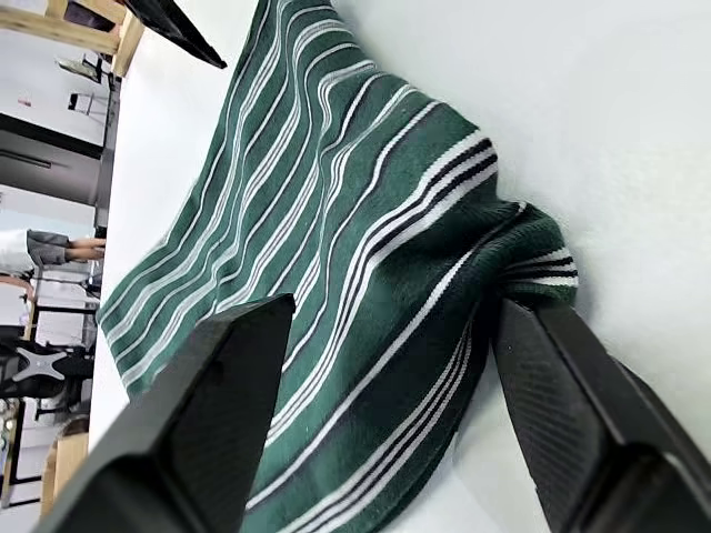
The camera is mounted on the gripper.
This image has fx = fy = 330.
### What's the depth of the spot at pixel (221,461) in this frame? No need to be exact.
6 cm

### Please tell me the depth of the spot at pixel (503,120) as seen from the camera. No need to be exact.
10 cm

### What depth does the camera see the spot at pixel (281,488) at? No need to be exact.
12 cm

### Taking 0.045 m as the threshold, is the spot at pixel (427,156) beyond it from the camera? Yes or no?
Yes

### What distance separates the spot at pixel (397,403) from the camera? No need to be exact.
10 cm

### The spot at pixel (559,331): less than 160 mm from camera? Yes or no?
Yes

